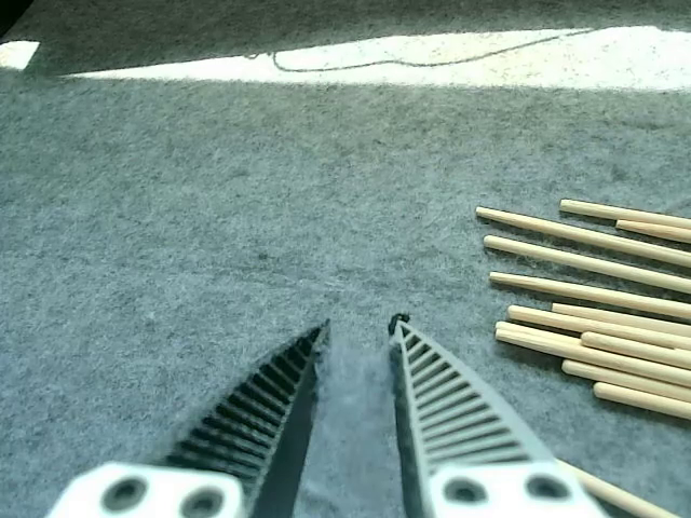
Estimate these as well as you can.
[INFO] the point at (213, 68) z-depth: 0.36 m
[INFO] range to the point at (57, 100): 0.38 m
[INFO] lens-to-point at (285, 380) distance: 0.11 m
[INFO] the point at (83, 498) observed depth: 0.07 m
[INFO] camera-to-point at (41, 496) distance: 0.20 m
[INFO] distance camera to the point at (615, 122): 0.25 m
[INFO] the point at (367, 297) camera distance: 0.22 m
